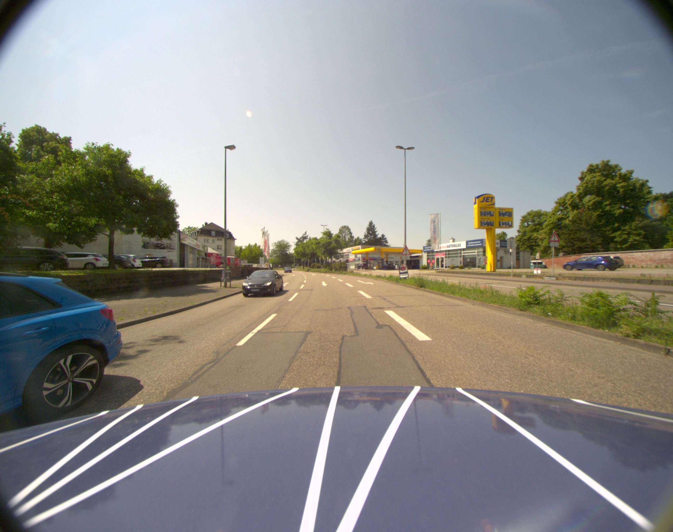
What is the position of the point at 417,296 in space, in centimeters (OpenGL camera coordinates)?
(407, -140, -1211)

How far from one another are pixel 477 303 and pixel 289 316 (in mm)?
6794

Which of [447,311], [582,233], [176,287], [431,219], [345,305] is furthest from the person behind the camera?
[582,233]

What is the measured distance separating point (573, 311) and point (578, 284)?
12.0 metres

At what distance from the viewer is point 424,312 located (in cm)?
810

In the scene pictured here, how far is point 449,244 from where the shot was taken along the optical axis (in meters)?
42.0

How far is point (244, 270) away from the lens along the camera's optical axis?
2847 cm

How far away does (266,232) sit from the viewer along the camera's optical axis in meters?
44.0

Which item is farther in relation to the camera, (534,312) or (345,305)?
(345,305)

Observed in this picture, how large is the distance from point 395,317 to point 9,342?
23.5 ft

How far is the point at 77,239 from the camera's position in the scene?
75.3ft

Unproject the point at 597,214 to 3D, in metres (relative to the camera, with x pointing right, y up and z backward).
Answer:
(43.69, 9.14, -39.81)

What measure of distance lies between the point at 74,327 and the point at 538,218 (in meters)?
89.3

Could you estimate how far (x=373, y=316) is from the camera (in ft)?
25.1

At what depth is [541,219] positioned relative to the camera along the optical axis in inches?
2642

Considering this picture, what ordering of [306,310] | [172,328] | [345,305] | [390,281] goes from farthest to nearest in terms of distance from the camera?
[390,281] → [345,305] → [306,310] → [172,328]

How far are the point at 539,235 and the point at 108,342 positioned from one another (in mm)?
83299

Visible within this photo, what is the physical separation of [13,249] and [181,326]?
27.7 feet

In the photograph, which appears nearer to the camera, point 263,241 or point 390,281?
point 390,281

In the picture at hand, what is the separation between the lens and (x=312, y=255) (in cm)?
6625

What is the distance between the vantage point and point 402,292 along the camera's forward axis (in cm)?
1406

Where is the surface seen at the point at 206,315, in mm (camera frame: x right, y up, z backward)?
(-4678, -1674, -8415)

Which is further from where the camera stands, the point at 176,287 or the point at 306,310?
the point at 176,287
